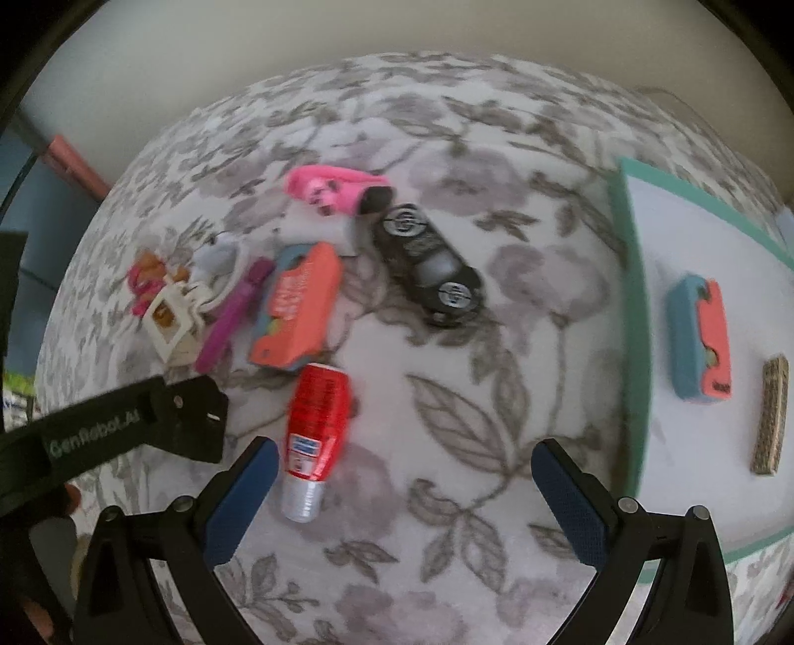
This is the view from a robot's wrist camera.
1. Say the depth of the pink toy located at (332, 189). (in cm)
It's roughly 12.9 centimetres from the lens.
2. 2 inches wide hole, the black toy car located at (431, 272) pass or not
Yes.
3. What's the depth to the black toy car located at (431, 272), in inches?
That's 5.3 inches.
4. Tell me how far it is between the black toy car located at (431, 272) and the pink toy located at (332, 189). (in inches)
About 2.5 inches apart.
